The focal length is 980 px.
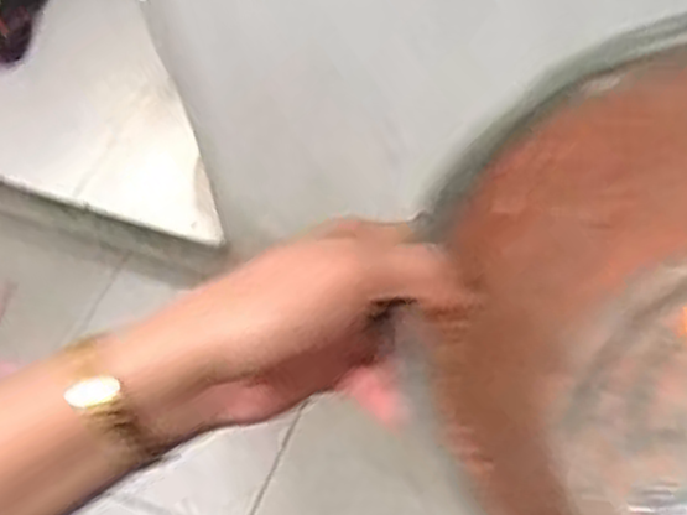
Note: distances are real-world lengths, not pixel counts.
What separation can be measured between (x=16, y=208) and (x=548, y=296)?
147.5 centimetres

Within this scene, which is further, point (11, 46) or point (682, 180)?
point (11, 46)

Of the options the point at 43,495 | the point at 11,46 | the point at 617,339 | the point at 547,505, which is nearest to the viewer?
the point at 43,495

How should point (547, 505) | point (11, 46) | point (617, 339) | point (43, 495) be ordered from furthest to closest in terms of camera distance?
point (11, 46) → point (617, 339) → point (547, 505) → point (43, 495)

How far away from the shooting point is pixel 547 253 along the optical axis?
438 mm

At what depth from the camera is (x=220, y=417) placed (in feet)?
1.126

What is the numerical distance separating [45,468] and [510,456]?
7.50 inches

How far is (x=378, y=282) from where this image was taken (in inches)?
13.24

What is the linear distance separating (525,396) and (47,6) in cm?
167.1

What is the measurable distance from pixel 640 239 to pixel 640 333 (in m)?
0.044

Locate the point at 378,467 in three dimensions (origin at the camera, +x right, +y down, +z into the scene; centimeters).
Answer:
(5.1, 30.2, 139.7)

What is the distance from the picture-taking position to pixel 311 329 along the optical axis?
0.334m

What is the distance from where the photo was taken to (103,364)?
0.332 meters

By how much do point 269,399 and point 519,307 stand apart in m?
0.142

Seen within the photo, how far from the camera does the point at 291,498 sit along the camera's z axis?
139.9cm

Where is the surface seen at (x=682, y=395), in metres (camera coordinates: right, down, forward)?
(0.150, 0.061, 0.421)

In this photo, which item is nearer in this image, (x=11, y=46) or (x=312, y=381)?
(x=312, y=381)

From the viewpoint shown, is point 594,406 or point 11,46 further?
point 11,46

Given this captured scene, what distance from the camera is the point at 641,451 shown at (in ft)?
1.372

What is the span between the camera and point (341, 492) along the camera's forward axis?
1.392 m

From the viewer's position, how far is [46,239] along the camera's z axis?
1.805m

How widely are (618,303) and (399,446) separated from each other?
98.0cm

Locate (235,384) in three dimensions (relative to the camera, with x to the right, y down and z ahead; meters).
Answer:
(-0.036, 0.043, 0.334)
